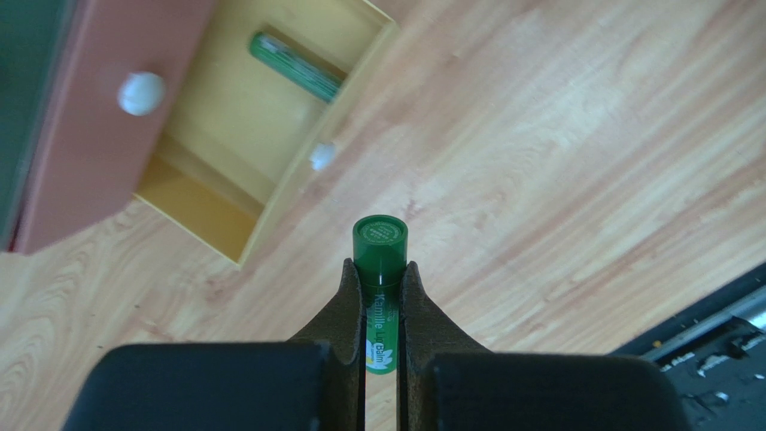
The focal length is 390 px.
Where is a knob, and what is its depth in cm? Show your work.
Location: (322, 156)
Edge pixels: (314, 170), (330, 143)
Size in the image = √((330 − 314)² + (170 − 143)²) = 31 px
Real size ≈ 2.1 cm
Distance = focal length × real size / size in the image = 390 × 2.1 / 31 = 26.4 cm
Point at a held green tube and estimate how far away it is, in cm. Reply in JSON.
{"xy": [380, 246], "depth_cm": 12.5}
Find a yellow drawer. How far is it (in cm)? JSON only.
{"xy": [238, 117], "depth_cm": 28.9}
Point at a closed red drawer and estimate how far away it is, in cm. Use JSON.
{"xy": [81, 134], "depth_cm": 16.8}
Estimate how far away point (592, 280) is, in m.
0.301
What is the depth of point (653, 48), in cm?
24.0
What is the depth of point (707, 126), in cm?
25.2
